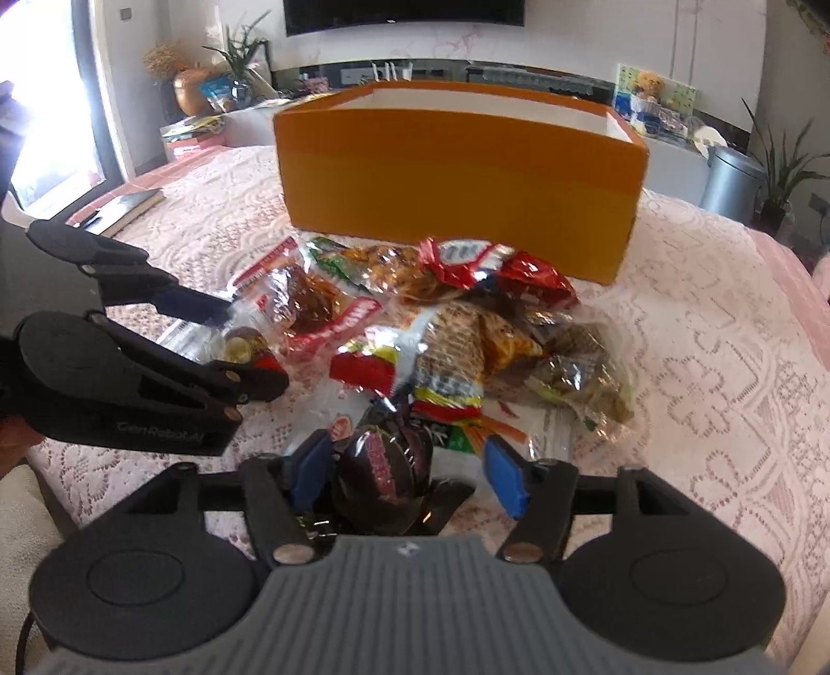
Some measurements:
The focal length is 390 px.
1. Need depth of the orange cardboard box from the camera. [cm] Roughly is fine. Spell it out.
Twenty-four centimetres
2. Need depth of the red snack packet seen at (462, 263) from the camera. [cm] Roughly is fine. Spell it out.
Nineteen centimetres
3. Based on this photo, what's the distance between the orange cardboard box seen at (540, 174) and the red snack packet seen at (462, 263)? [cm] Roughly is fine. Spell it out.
Eleven centimetres
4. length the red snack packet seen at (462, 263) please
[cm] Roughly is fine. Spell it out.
Eight centimetres
